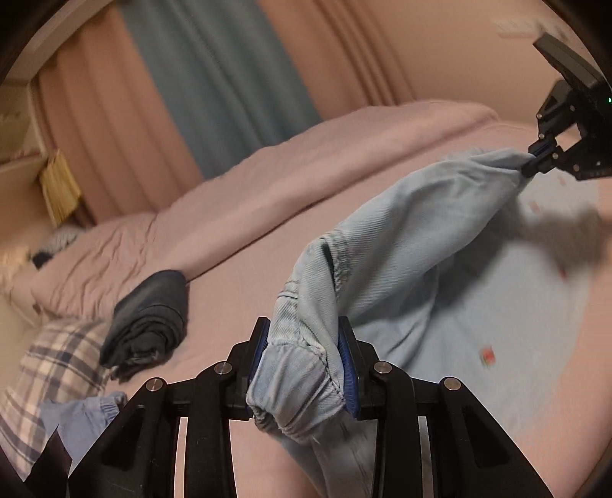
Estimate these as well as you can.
Tell me how far into the scene the folded dark garment sits, measured from the camera. Measure in mm. Tell me briefly.
Answer: Somewhere near 317 mm.
Work out which of point (197, 319) and point (166, 369) is closer to the camera. Tell me briefly.
Answer: Pretty sure it's point (166, 369).
So how far away from us is the pink bed at (236, 276) in this picture in mm? Tell me briefly.
Answer: It's about 442 mm away.
